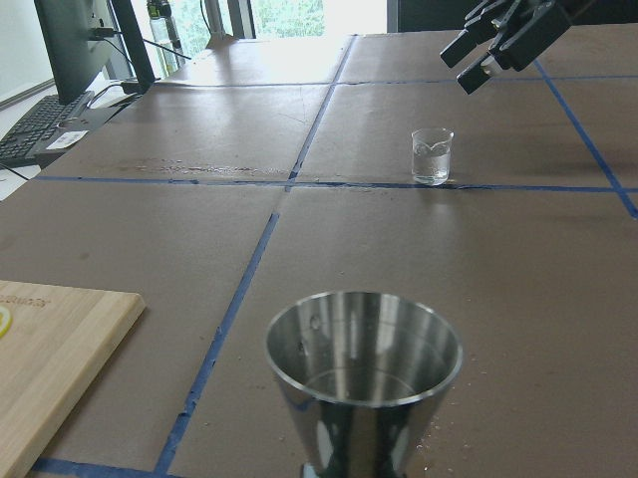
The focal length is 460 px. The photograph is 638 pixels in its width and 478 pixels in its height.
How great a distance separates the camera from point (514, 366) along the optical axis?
35.6 centimetres

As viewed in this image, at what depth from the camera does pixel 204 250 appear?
51.3 cm

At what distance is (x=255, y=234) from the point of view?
53.0 centimetres

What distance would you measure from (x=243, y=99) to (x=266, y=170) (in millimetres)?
311

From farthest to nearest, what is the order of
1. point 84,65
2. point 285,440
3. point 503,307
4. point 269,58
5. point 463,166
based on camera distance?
point 269,58, point 84,65, point 463,166, point 503,307, point 285,440

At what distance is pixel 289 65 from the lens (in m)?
1.063

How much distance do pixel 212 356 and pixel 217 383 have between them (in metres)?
0.030

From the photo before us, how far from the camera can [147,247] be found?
0.525m

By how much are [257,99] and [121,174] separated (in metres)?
0.327

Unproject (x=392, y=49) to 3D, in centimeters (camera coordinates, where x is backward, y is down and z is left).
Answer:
(-109.8, -45.6, -17.2)

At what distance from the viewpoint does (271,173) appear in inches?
25.39

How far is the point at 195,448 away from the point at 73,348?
0.145 metres

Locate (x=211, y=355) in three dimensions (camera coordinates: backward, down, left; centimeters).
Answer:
(-39.1, 9.6, 9.1)

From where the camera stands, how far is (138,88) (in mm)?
1142

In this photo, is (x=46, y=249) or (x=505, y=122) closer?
(x=46, y=249)

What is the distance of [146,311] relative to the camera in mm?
442

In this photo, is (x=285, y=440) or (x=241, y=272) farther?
(x=241, y=272)

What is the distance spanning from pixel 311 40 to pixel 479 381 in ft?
3.619

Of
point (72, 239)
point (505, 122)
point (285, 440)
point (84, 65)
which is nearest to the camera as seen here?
point (285, 440)

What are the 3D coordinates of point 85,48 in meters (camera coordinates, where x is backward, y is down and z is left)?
(-0.930, -0.390, 0.472)

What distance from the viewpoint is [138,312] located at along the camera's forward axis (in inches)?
16.99

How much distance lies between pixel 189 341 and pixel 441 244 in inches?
10.52

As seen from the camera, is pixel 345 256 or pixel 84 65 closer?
pixel 345 256
